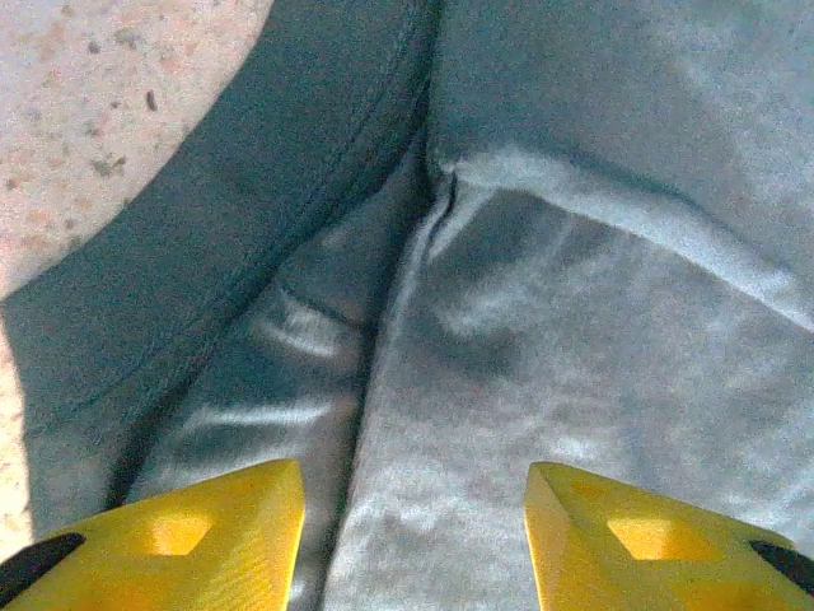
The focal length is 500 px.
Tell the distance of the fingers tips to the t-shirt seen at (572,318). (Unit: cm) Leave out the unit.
6
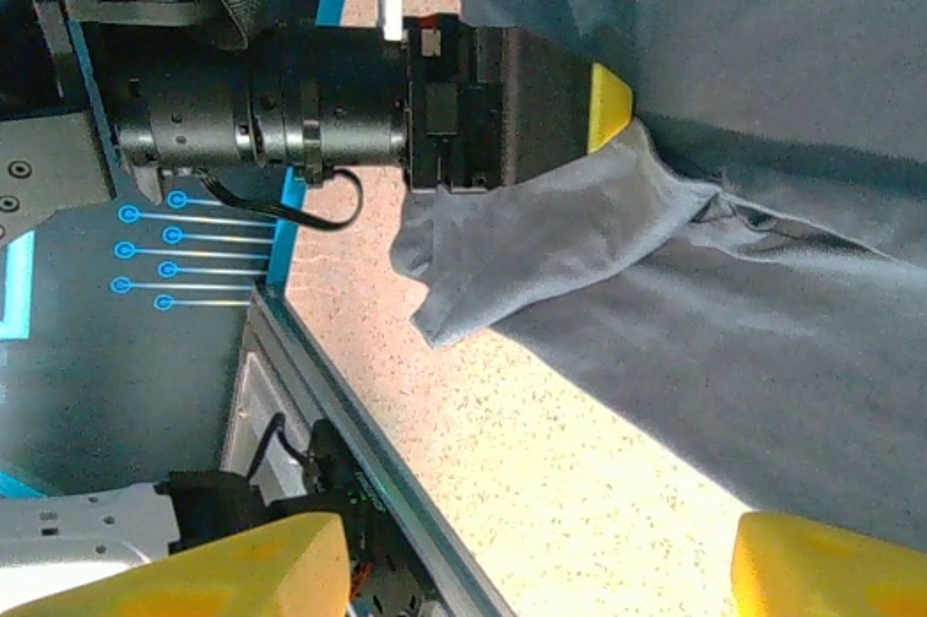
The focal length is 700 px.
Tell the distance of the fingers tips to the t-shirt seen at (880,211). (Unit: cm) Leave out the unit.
20
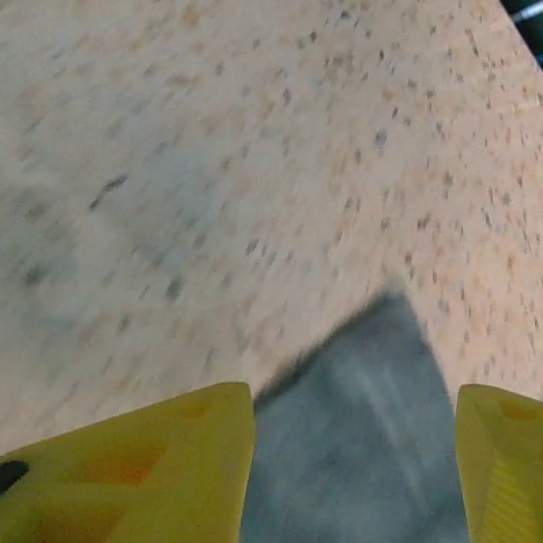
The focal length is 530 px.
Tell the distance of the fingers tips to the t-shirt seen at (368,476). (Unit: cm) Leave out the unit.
6
